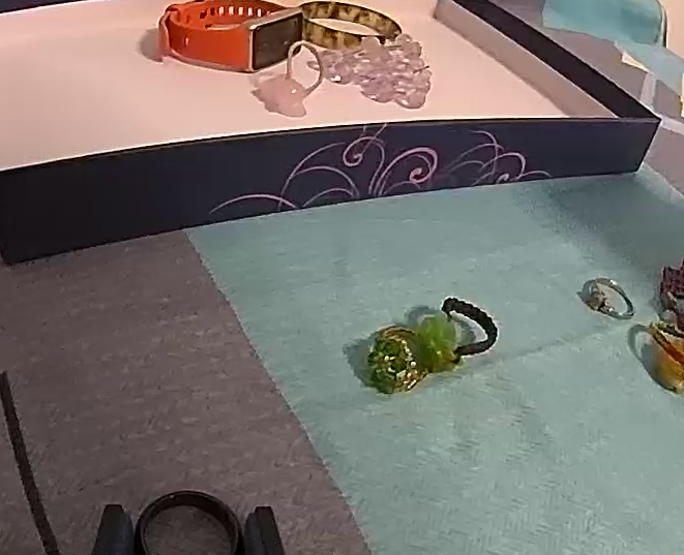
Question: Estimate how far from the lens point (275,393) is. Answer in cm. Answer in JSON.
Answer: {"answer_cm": 15.3}

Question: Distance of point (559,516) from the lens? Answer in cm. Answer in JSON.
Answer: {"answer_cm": 14.4}

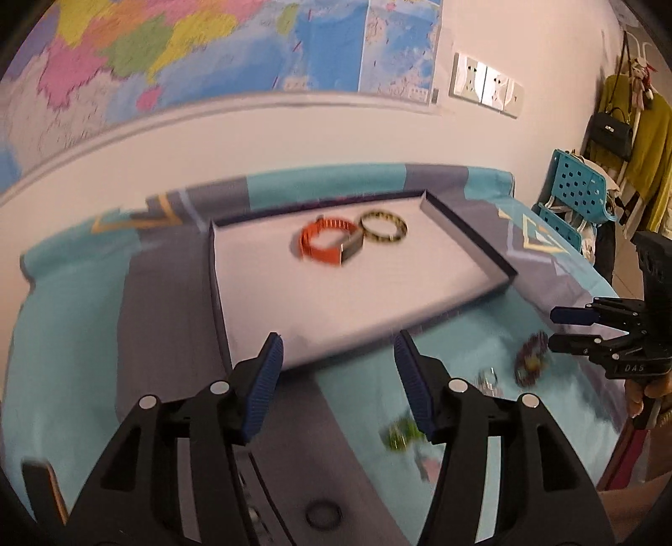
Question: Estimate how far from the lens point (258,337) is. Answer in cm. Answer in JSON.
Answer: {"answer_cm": 19.7}

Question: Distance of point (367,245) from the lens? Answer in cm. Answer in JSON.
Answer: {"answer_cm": 29.1}

